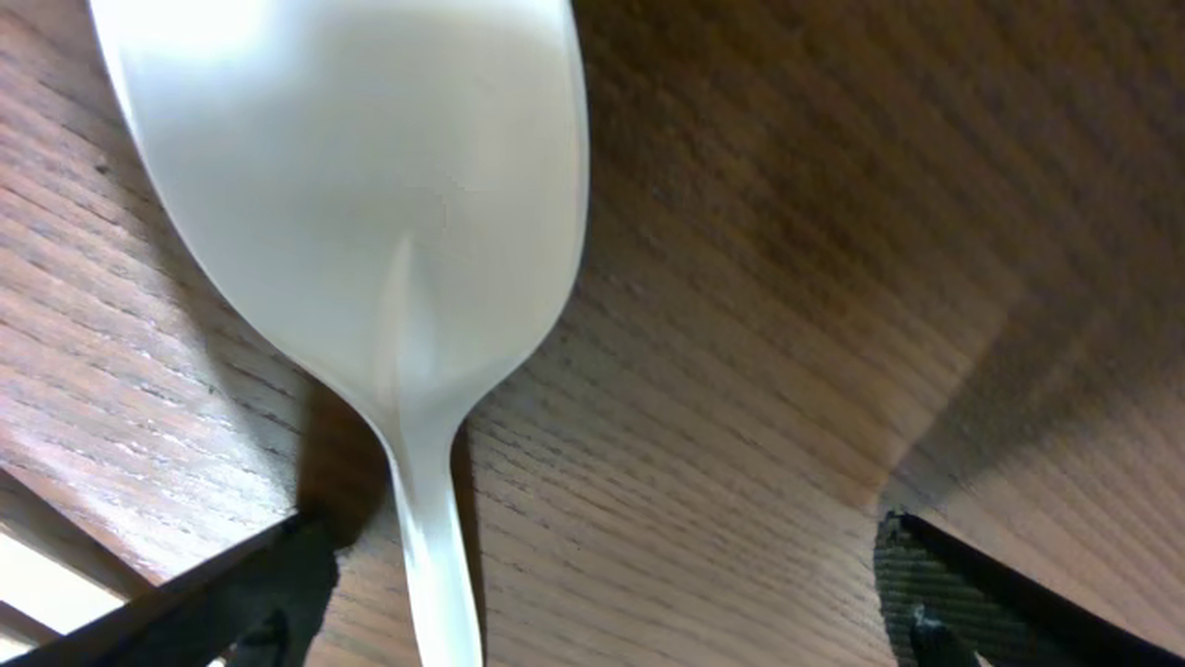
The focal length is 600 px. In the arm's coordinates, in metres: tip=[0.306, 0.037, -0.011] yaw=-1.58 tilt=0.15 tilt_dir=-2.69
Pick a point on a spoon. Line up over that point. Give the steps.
Spoon: at (360, 128)
Spot straight below the gripper: (590, 528)
Error right in the image: about -0.024 m
Error up in the image: about 0.065 m
Image right, in the arm's axes = (cos(yaw), sin(yaw)) = (cos(-1.58), sin(-1.58)) = (-0.009, -1.000)
Image up, in the arm's axes = (-sin(yaw), cos(yaw)) = (1.000, -0.009)
Move = error right * image right + error up * image up = -0.024 * (-0.009, -1.000) + 0.065 * (1.000, -0.009) = (0.065, 0.023) m
New position = tip + move = (0.306, 0.037) + (0.065, 0.023) = (0.371, 0.060) m
Distance to move = sqrt(0.065^2 + 0.023^2) = 0.069 m
Lined up before moving (within 0.02 m)? 0.069 >= 0.02, so no
